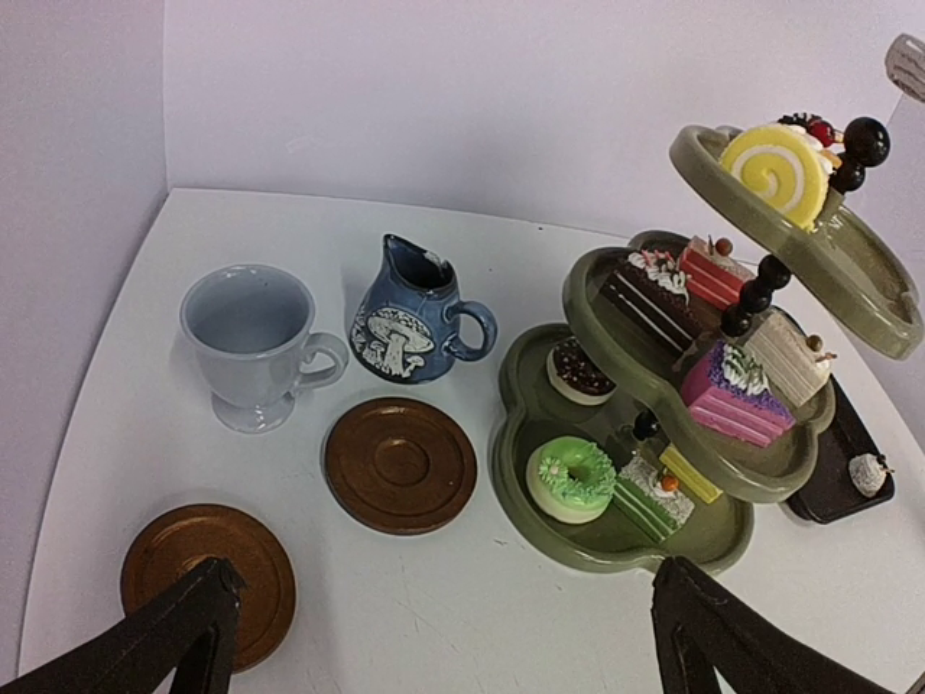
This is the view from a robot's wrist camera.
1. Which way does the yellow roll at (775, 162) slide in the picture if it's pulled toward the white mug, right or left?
Left
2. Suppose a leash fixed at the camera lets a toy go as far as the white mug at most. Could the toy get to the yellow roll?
Yes
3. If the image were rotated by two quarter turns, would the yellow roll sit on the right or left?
Left
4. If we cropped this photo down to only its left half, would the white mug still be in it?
Yes
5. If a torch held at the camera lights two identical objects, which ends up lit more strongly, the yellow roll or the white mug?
The yellow roll
